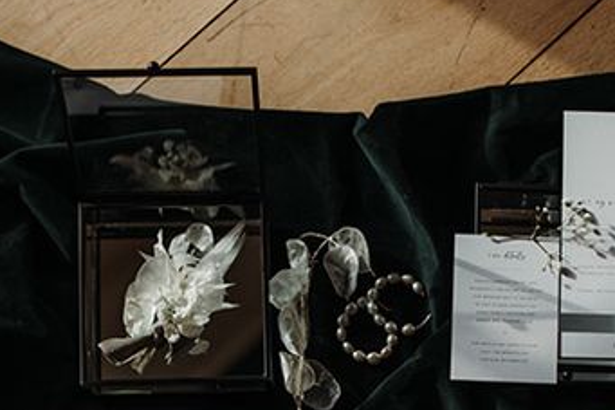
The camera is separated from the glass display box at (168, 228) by 4.5 ft.
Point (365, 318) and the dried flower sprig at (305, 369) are 0.2 ft apart.
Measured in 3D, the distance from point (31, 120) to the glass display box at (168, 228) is 0.5 ft.
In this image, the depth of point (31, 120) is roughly 4.7 ft.
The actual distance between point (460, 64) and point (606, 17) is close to 0.4 ft.
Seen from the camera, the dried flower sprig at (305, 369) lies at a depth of 4.5 ft.
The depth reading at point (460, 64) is 4.8 ft.
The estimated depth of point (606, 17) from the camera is 4.9 ft.
